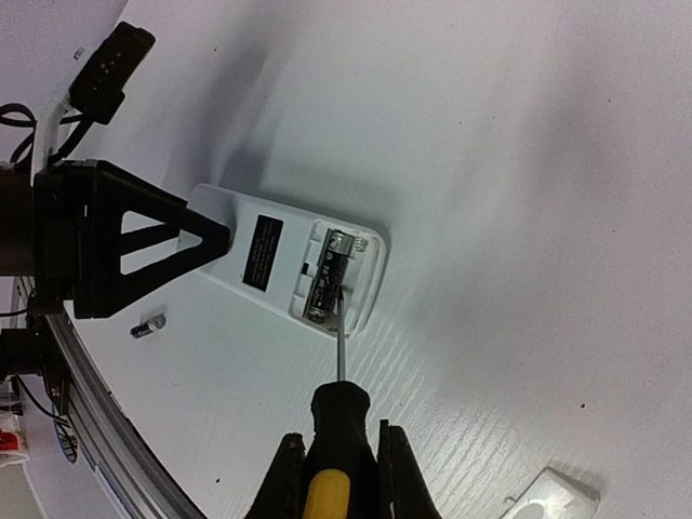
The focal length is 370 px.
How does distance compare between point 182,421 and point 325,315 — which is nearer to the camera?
point 325,315

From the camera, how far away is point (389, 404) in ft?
0.545

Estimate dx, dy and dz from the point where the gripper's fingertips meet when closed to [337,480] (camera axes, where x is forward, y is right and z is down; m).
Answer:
(-0.024, 0.001, -0.005)

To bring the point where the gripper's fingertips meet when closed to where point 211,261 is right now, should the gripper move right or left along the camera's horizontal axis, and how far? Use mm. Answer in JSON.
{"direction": "left", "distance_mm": 67}

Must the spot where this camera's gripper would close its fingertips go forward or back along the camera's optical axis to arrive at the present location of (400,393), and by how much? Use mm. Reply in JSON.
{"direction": "forward", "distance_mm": 71}

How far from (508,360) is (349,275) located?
8.1 cm

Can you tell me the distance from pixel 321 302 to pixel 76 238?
118 millimetres

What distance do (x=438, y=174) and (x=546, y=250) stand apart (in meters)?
0.059

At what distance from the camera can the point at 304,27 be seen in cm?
21.4

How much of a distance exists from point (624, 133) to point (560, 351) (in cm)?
9.8

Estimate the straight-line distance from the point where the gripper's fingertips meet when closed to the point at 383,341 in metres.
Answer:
0.082

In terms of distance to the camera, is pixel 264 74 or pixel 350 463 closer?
pixel 350 463

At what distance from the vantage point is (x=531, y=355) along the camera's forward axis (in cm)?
13.6

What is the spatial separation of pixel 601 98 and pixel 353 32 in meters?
0.143

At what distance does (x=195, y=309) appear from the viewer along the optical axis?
0.790 feet

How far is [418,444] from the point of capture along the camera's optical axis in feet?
0.514

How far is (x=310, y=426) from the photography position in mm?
187

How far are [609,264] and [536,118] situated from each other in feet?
0.231

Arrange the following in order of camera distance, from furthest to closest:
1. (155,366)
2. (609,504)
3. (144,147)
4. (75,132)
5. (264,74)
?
(144,147) → (155,366) → (264,74) → (75,132) → (609,504)

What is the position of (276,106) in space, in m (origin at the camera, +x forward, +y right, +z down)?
(0.218, -0.039, -0.096)

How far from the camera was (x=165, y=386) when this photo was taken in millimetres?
256

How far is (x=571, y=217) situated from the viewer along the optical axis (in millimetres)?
132

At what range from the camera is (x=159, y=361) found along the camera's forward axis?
26.1 cm

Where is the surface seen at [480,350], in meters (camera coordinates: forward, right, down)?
(0.148, 0.061, 0.039)

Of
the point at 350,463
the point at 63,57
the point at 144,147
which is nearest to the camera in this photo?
the point at 350,463

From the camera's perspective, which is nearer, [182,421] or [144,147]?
[182,421]

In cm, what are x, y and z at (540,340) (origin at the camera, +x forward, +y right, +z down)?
(13.5, 8.3, 3.3)
